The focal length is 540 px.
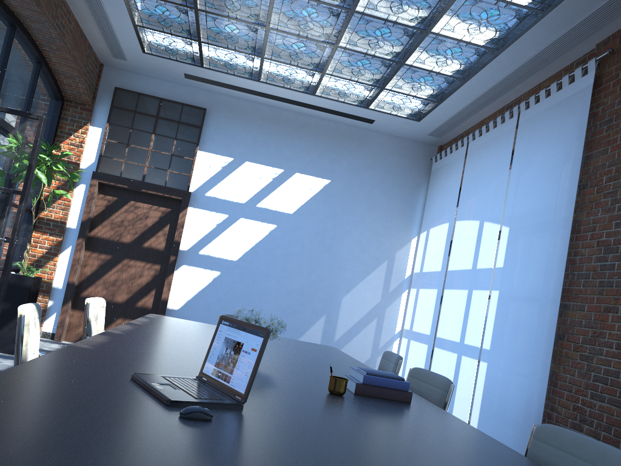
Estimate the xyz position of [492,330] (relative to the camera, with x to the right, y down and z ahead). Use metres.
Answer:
(1.88, 0.79, 5.56)

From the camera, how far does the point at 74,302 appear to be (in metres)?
7.64

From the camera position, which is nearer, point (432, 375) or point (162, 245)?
point (432, 375)

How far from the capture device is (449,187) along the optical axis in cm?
753

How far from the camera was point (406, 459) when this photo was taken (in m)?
1.59

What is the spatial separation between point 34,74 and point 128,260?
2695 millimetres

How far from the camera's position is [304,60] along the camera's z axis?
6.43 metres

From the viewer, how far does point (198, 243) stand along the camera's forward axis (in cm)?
789

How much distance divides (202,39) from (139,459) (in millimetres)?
6115

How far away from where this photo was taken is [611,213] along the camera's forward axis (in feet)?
13.9

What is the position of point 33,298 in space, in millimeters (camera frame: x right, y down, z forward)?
(-3195, 511, 6189)

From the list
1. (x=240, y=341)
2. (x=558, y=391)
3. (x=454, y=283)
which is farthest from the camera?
(x=454, y=283)

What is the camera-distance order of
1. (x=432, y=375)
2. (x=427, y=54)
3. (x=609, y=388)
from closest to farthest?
(x=432, y=375) < (x=609, y=388) < (x=427, y=54)

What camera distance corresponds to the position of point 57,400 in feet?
4.89

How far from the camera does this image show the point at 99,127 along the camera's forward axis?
25.5 feet

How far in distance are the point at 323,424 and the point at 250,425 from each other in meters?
0.31

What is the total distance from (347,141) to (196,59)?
2.57 metres

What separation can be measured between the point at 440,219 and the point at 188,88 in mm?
4173

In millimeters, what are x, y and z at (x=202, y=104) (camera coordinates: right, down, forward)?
(-1614, -2242, 8014)

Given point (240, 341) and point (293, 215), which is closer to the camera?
point (240, 341)

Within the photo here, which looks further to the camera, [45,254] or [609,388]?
[45,254]

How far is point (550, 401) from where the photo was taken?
4.52m

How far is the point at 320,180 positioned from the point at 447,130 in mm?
1999
